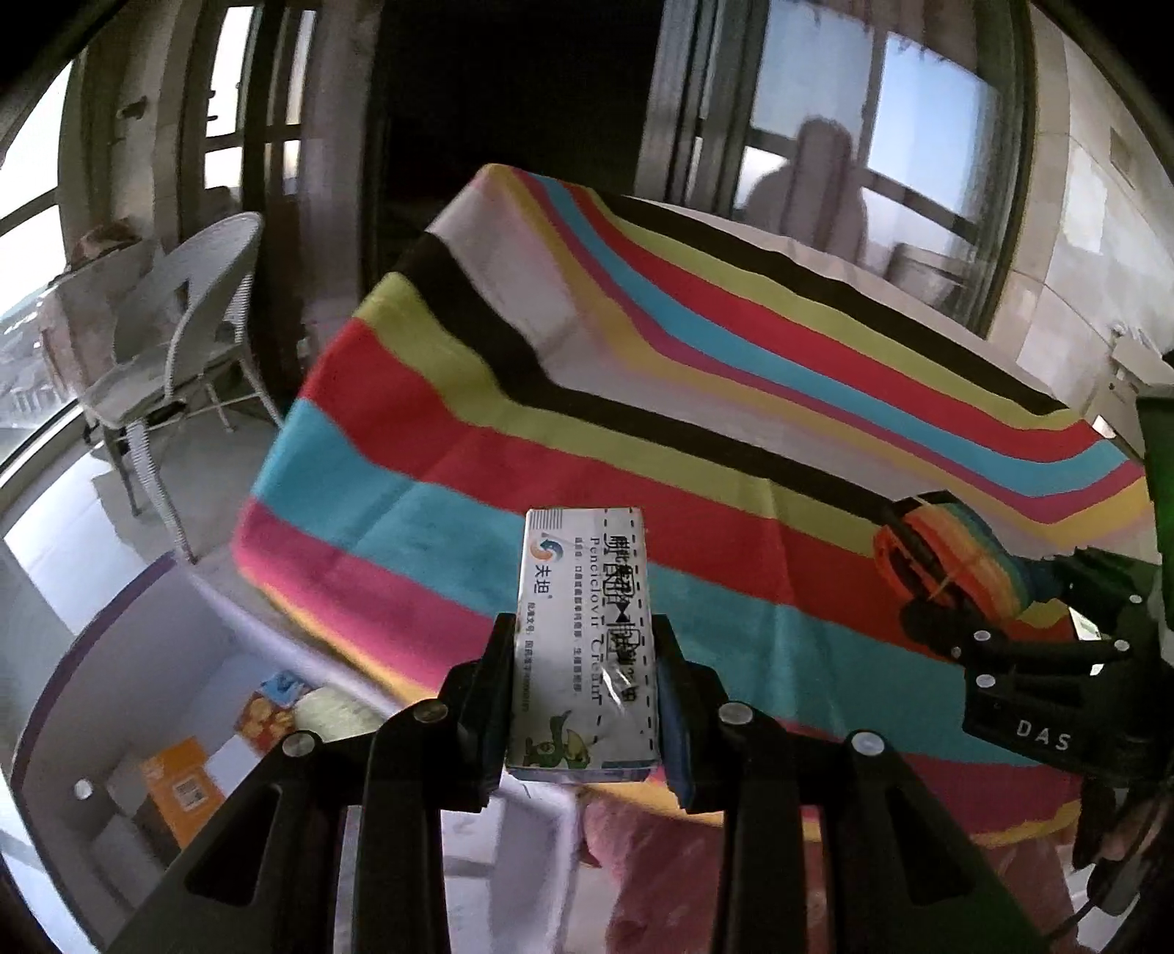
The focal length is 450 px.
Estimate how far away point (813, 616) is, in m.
0.211
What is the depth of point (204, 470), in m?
1.076
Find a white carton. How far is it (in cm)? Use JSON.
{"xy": [585, 664], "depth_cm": 9.7}
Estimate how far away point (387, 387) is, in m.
0.280
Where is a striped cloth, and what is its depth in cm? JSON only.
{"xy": [569, 346], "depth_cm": 38.1}
